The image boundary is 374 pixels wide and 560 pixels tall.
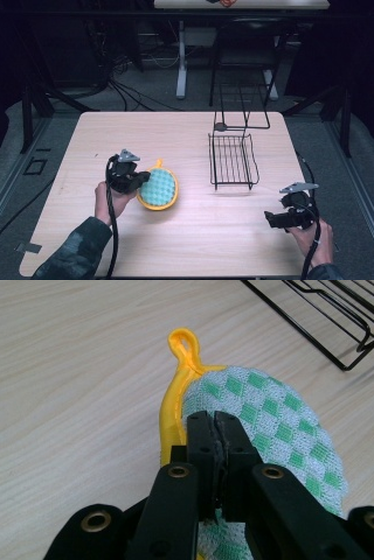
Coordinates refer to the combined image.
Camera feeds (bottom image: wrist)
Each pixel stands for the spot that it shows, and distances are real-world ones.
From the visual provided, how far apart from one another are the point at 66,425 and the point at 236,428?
159mm

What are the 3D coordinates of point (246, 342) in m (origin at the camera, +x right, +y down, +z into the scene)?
(0.061, -0.081, 0.263)

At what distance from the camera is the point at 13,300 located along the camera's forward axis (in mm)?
269

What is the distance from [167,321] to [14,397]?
162mm

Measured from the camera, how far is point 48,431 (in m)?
0.20

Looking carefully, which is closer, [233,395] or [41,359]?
[233,395]

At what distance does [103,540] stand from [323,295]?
35.1cm

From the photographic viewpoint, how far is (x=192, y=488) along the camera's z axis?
0.07 metres

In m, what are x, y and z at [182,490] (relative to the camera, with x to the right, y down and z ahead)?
(-0.001, 0.018, 0.065)

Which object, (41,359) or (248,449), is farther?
(41,359)

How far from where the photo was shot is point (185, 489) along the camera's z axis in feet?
0.22

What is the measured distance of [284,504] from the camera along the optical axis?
0.06 meters

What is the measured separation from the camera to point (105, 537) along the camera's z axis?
55mm

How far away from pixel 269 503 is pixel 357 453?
0.646ft

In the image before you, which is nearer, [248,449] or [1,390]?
[248,449]

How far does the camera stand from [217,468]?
0.09m

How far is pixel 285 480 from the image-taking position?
2.71 inches
